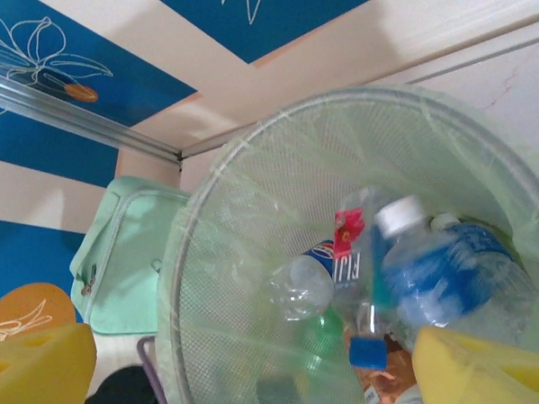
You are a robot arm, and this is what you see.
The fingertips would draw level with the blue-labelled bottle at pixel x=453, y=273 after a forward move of 5 inches.
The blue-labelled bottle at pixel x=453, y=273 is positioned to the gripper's right.
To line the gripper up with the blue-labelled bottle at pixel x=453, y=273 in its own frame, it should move 5 inches right and 3 inches down.
